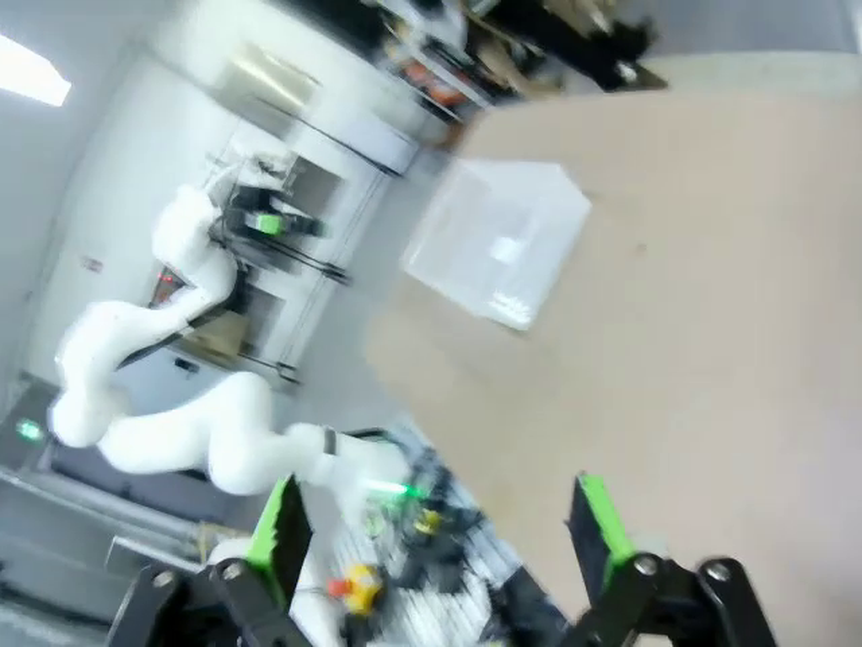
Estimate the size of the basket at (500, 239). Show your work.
Physical span ≈ 21.3 cm
Edges: (458, 305), (535, 162)
Apparent span = √((535 - 458)² + (305 - 162)²) = 162 px
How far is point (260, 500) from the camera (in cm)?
388.8
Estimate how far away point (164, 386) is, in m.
3.45
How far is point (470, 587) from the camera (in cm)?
70.3
